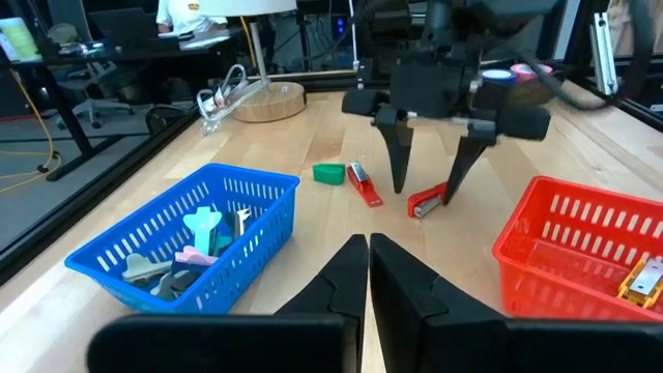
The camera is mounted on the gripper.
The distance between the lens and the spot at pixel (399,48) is 657 millimetres.
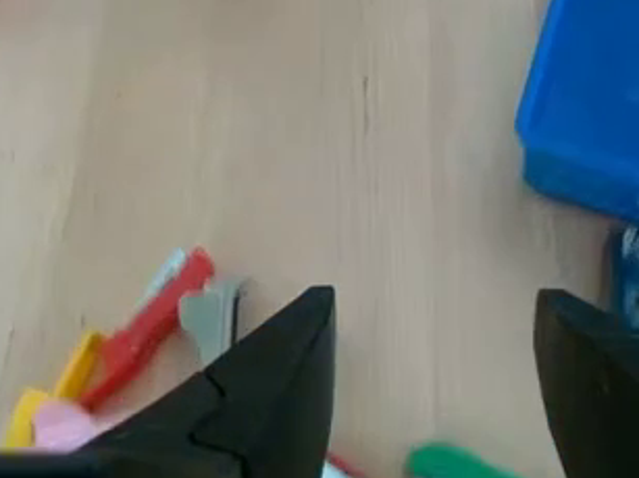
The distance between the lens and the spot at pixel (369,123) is 271 millimetres.
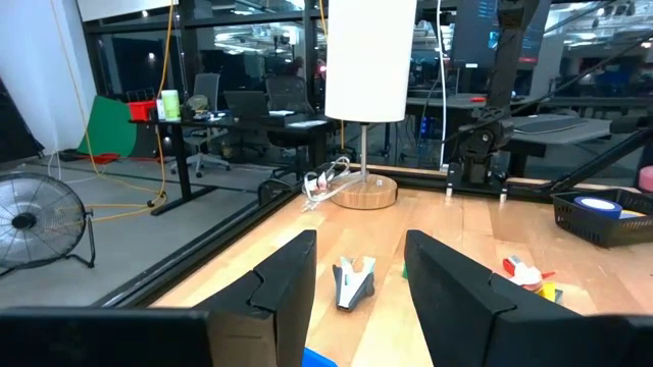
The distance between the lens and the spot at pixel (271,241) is 527 millimetres.
